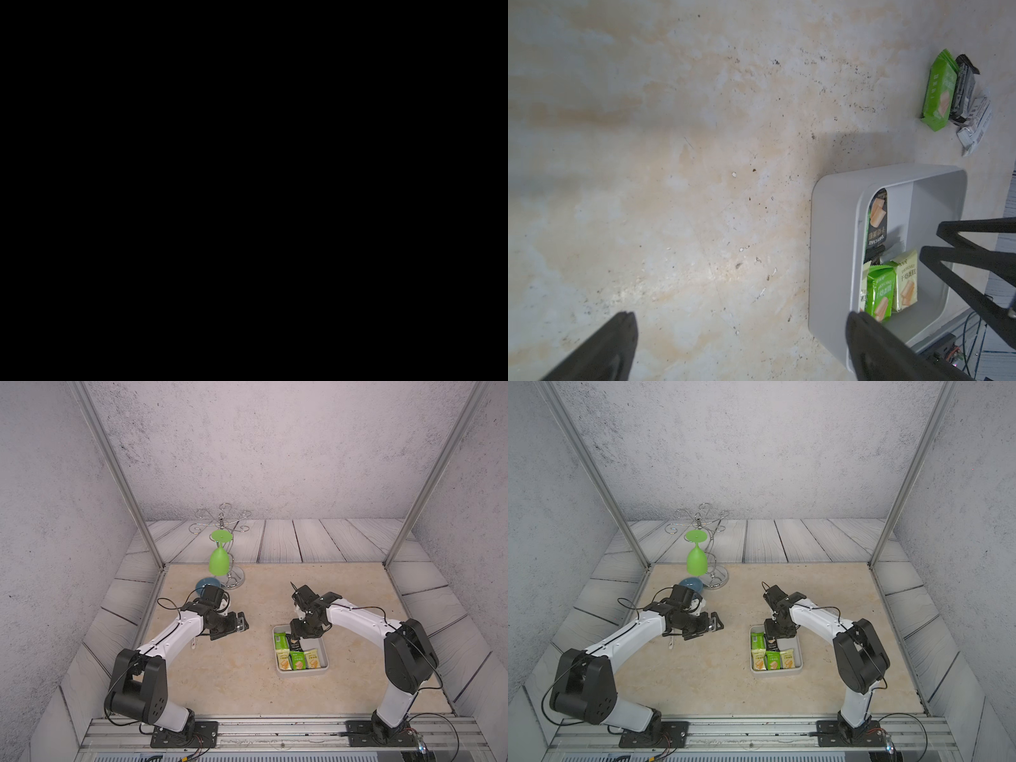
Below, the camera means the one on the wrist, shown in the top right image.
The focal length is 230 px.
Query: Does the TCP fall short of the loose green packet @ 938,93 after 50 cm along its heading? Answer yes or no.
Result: no
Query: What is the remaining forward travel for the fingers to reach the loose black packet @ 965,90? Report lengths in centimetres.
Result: 26.4 cm
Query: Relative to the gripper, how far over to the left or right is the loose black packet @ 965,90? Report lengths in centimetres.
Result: right by 31.8 cm
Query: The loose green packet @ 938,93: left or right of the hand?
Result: right
